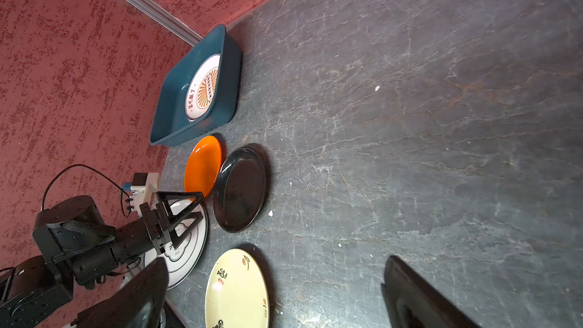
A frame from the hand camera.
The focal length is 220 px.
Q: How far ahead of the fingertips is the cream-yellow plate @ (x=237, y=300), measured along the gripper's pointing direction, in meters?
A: Approximately 0.155 meters.
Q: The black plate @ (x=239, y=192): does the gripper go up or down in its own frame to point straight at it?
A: To aim directly at the black plate @ (x=239, y=192), the end effector must shift, in its own frame, down.
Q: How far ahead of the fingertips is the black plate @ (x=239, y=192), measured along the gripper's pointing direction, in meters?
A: Approximately 0.281 meters.
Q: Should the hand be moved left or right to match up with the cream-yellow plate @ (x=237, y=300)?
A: Pretty sure it's left.
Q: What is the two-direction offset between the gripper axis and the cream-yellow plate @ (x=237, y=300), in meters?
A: Aligning the claw with the cream-yellow plate @ (x=237, y=300) in the gripper frame takes 0.053 meters left and 0.287 meters down.
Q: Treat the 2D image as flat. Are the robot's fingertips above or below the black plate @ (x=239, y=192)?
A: The robot's fingertips appear below the black plate @ (x=239, y=192) in the 2D image.
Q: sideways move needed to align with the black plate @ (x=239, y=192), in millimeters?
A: Roughly 58 millimeters left for the black plate @ (x=239, y=192).
